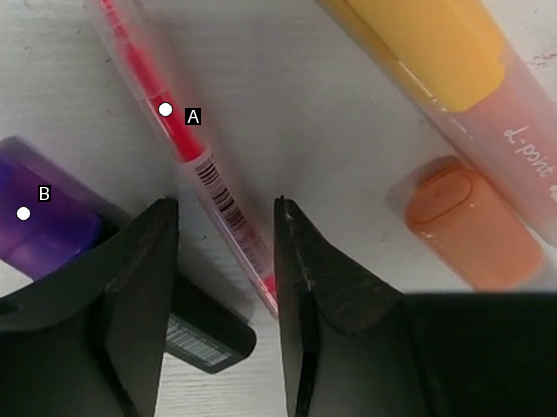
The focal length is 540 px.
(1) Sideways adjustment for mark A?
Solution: 0.5 inches to the left
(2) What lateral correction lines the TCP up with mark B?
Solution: 1.9 inches to the left
